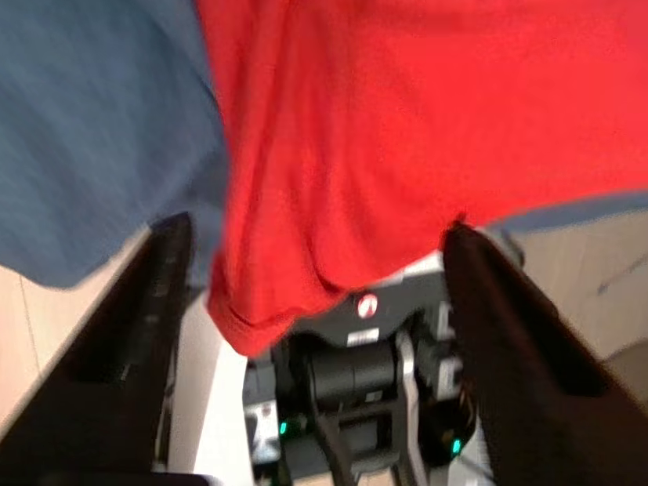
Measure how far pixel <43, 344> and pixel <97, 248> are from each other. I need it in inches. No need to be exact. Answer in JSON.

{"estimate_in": 29}

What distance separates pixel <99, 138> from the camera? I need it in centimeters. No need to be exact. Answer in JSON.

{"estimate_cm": 16}

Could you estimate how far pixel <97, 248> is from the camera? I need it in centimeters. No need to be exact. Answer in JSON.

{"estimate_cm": 20}

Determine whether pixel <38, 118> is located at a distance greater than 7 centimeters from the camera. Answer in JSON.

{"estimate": true}

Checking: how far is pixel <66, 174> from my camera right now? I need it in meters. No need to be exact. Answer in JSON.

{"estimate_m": 0.17}

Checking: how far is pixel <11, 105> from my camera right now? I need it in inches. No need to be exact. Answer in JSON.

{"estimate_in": 6}

